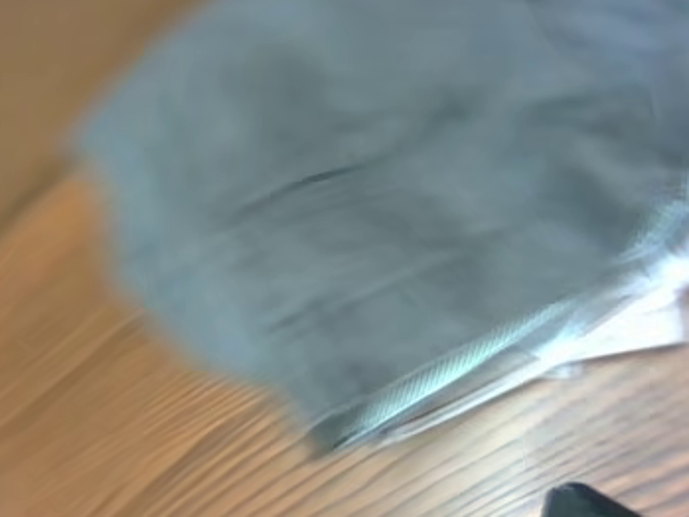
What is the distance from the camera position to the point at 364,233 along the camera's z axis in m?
0.29

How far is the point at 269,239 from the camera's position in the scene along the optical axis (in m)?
0.30

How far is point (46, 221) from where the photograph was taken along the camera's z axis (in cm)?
51.9

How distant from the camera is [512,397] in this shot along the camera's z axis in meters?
0.34

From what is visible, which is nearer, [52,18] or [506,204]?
[506,204]

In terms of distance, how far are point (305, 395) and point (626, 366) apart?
0.539 feet

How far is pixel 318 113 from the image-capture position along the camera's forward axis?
1.090 feet

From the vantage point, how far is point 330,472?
0.37 metres

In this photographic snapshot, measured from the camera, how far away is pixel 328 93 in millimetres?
338

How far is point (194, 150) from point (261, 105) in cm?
4.2

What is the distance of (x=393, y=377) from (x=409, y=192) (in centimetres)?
9.3

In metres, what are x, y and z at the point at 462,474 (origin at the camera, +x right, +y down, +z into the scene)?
(0.061, 0.114, 0.343)

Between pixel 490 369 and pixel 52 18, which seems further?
pixel 52 18

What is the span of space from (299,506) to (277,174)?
19.7cm

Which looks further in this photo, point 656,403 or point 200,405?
point 200,405

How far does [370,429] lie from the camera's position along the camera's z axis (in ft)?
0.92

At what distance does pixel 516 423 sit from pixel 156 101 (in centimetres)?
25.8

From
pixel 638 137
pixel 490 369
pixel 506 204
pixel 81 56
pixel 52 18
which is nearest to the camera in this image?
pixel 638 137

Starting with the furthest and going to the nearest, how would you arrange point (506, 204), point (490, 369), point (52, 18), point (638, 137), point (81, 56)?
point (81, 56) → point (52, 18) → point (490, 369) → point (506, 204) → point (638, 137)

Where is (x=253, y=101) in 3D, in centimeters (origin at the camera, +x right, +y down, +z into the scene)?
(-4.8, -8.1, 33.1)

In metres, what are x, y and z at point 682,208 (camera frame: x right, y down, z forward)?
(0.128, -0.019, 0.263)

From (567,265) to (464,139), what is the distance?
76mm

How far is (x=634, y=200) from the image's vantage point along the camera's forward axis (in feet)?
0.85
